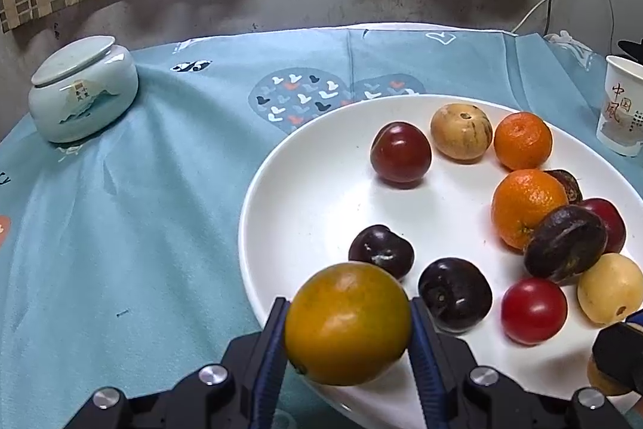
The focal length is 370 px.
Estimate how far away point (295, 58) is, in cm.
38.6
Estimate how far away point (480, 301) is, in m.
0.15
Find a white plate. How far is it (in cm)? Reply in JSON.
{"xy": [299, 168], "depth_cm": 22.6}
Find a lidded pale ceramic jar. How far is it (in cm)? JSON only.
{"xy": [84, 96], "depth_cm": 28.1}
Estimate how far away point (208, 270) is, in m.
0.20
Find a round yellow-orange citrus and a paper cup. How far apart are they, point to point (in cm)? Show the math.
Round yellow-orange citrus: at (347, 341), depth ≈ 9.3 cm
Paper cup: at (630, 105), depth ≈ 25.0 cm
Difference across the image ≈ 29.0 cm
Depth difference = 25.0 − 9.3 = 15.7 cm
Total distance = √(difference across the image² + depth difference²) = √(29.0² + 15.7²) = 33.0 cm
